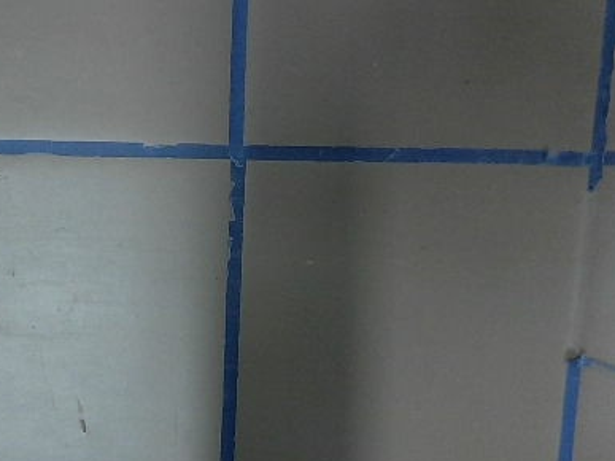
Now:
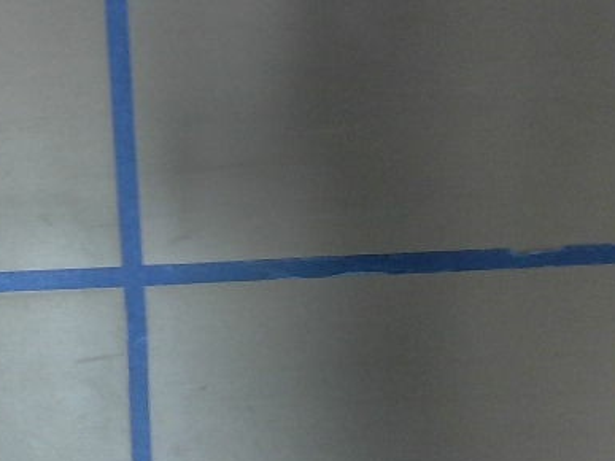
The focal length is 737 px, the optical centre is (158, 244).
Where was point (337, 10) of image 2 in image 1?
out of view
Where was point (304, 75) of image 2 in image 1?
[1, 9]
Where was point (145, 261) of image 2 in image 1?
out of view
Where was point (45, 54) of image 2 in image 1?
out of view
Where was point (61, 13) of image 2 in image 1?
out of view
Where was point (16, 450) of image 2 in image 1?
out of view
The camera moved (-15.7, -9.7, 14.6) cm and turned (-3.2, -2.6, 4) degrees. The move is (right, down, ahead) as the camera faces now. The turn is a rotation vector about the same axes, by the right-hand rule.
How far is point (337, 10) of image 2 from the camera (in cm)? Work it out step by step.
In image 1: out of view, so can't triangulate
Depth by eye ≈ 32.5 cm
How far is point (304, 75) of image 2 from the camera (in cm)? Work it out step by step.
In image 1: (1, 9)
Lens distortion: small
With the camera's turn undone = (1, 9) rotated by (3.2, 2.6, -4) degrees = (15, -24)
Shift in x = 15 − 304 = -289 px
Pixels from centre = 15 − 158 = -143 px
Depth = (focal length × move right − pixels from centre × move ahead) / shift = (737 × (-15.7) − (-143) × 14.6) / (-289) = (-11570.9 − (-2087.8)) / (-289) = -9483.1 / (-289) = 32.8 cm
